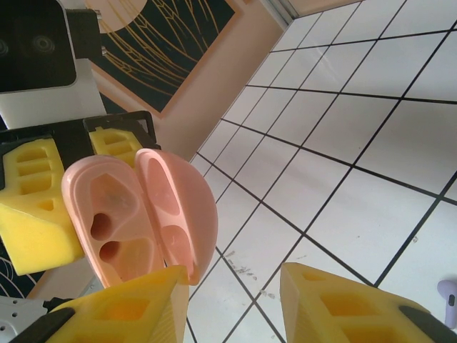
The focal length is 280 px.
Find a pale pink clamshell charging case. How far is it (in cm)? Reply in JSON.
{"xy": [150, 216], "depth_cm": 9.7}
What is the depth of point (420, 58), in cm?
34.5
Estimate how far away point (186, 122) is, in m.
0.720
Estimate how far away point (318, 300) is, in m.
0.066
